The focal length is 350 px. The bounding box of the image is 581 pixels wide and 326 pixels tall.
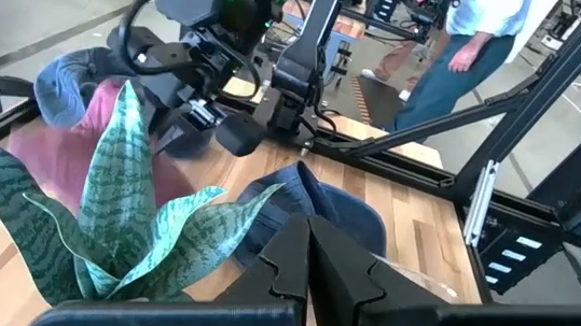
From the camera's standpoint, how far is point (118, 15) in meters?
3.045

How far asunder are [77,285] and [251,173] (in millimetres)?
359

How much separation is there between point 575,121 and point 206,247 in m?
5.392

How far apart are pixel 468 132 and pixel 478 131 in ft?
0.516

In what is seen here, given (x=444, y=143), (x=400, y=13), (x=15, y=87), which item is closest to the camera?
(x=15, y=87)

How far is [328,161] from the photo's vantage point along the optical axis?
0.670 m

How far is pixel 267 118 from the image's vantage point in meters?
0.655

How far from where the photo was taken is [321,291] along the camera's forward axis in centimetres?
8.3

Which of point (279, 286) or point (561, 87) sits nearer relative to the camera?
point (279, 286)

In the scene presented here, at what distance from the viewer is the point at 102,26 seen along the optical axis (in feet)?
9.248

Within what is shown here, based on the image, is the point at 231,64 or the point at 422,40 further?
the point at 422,40

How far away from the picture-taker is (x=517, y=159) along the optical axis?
10.252ft

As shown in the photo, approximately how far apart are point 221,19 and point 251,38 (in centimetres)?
5.5

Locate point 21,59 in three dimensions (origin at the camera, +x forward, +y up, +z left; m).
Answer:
(2.132, 0.648, 1.687)

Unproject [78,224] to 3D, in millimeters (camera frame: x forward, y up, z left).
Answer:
(212, -38, 133)

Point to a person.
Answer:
(483, 30)

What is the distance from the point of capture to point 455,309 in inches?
1.44

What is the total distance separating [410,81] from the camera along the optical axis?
3.619 metres
